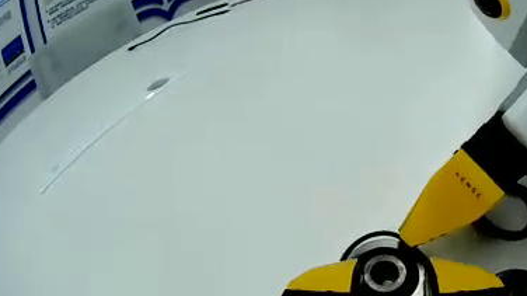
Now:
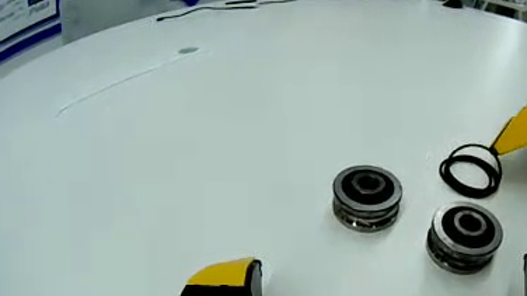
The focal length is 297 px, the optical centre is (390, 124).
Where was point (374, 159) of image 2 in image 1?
[386, 212]
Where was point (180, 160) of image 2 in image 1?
[162, 252]
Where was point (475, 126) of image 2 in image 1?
hidden
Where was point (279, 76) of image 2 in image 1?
[257, 102]
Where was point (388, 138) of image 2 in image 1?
[398, 173]
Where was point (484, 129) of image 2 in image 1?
hidden
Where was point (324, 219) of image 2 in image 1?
out of view
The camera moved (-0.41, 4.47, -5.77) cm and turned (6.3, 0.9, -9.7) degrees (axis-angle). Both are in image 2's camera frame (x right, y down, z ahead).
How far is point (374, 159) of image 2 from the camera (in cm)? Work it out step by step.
Match in image 1: (386, 212)
Lens distortion: small
Without the rotation = (386, 212) rotated by (-6.3, -0.9, 9.7) degrees = (363, 246)
Disparity in y = 246 - 159 = 87 px
Pixels from centre = 246 - 124 = 122 px
Depth = (focal length · move down - pixels from centre · move ahead) / disparity = (297 · 4.47 - 122 · (-5.77)) / 87 = (1327.59 - (-703.94)) / 87 = 2031.53 / 87 = 23.4 cm
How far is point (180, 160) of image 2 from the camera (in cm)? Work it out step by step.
Match in image 1: (162, 252)
Lens distortion: too large to triangulate
Depth by eye ≈ 18.6 cm
